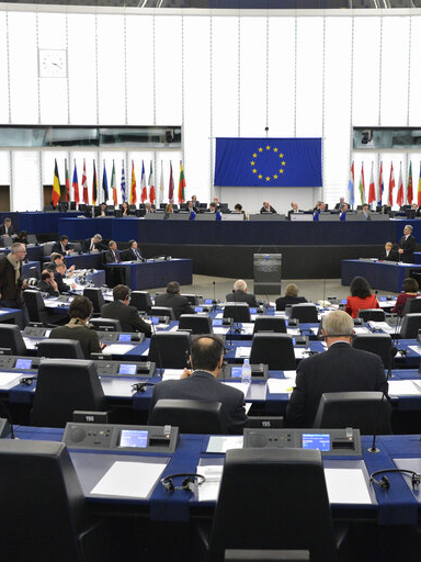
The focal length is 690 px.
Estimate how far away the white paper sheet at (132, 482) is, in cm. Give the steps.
Edge pixels: (90, 494), (165, 464)
Physical size ~ 37.9 cm
Size in the image = sqrt((165 - 90)**2 + (494 - 464)**2) = 81 px
Distance from the camera = focal length * physical size / size in the image = 690 * 37.9 / 81 = 322.9 cm
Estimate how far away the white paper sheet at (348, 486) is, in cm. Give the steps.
Edge pixels: (326, 486), (369, 486)
Physical size ~ 19.5 cm
Size in the image = 369 - 326 = 43 px
Distance from the camera = focal length * physical size / size in the image = 690 * 19.5 / 43 = 312.9 cm
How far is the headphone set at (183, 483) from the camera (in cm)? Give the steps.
Edge pixels: (160, 481), (206, 479)
Physical size ~ 20.9 cm
Size in the image = sqrt((206 - 160)**2 + (481 - 479)**2) = 46 px
Distance from the camera = focal length * physical size / size in the image = 690 * 20.9 / 46 = 313.5 cm
